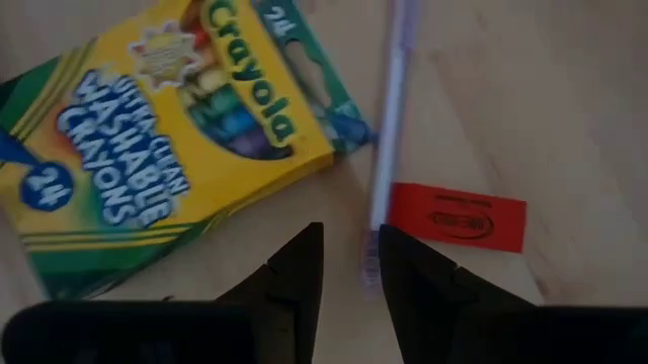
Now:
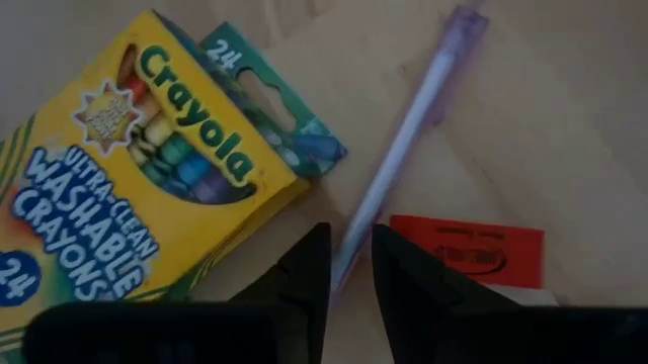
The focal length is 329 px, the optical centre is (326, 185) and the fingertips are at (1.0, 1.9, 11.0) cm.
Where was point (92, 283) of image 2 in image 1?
[121, 207]
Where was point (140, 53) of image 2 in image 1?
[208, 2]
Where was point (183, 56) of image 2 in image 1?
[250, 14]
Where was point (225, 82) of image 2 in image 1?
[281, 48]
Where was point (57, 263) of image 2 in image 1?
[91, 181]
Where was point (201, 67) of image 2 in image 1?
[265, 29]
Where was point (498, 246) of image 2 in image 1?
[486, 213]
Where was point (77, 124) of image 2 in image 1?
[133, 56]
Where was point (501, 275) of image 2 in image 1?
[489, 241]
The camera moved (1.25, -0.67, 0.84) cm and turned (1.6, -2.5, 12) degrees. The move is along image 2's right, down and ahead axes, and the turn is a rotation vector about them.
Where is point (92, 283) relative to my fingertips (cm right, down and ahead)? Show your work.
Match in image 1: (121, 207)
Lens distortion: small
With the camera's turn undone = (121, 207) rotated by (-1.6, 2.5, -12) degrees = (149, 255)
Shift in x = 149 - 92 = 57 px
Pixels from centre = 149 - 326 = -177 px
Depth = (focal length · move right - pixels from centre · move ahead) / shift = (329 · 1.25 - (-177) · 0.84) / 57 = (411.25 - (-148.68)) / 57 = 559.93 / 57 = 9.8 cm
Right of the camera = (x - centre x) · depth / focal length = (92 - 326) · 9.8 / 329 = -7.0 cm
Down from the camera = (y - centre y) · depth / focal length = (283 - 185) · 9.8 / 329 = 2.9 cm
From the fingertips = (right, down, depth) - fingertips = (-7.0, 2.9, 9.8) - (1.0, 1.9, 11.0) = (-8.0, 1.0, -1.2) cm
Between the fingers? no
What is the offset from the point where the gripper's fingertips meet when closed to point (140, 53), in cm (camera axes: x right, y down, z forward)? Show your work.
Match in image 1: (208, 2)
Lens distortion: small
With the camera's turn undone = (208, 2) rotated by (-1.6, 2.5, -12) degrees = (192, 43)
Shift in x = 192 - 140 = 52 px
Pixels from centre = 192 - 326 = -134 px
Depth = (focal length · move right - pixels from centre · move ahead) / shift = (329 · 1.25 - (-134) · 0.84) / 52 = (411.25 - (-112.56)) / 52 = 523.81 / 52 = 10.1 cm
Right of the camera = (x - centre x) · depth / focal length = (140 - 326) · 10.1 / 329 = -5.7 cm
Down from the camera = (y - centre y) · depth / focal length = (53 - 185) · 10.1 / 329 = -4.1 cm
From the fingertips = (right, down, depth) - fingertips = (-5.7, -4.1, 10.1) - (1.0, 1.9, 11.0) = (-6.7, -6.0, -0.9) cm
Between the fingers? no
